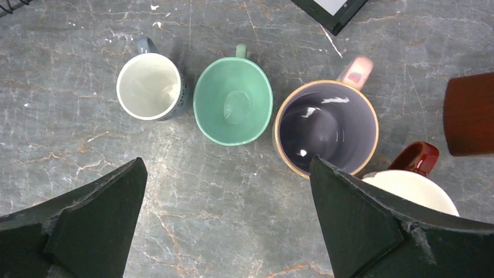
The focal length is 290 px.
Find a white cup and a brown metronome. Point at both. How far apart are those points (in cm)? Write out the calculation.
White cup: at (148, 86), depth ≈ 33.6 cm
Brown metronome: at (480, 112), depth ≈ 29.1 cm
Difference in the image plane ≈ 35.0 cm
Depth difference = 33.6 - 29.1 = 4.5 cm
Straight-line distance = √(difference in the image plane² + depth difference²) = √(35.0² + 4.5²) = 35.3 cm
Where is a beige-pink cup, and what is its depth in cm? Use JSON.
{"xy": [326, 128], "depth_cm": 35.5}
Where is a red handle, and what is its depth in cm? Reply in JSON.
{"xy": [424, 157], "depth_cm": 27.4}
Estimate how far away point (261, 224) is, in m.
0.361
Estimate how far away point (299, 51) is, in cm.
36.5
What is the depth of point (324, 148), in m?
0.352
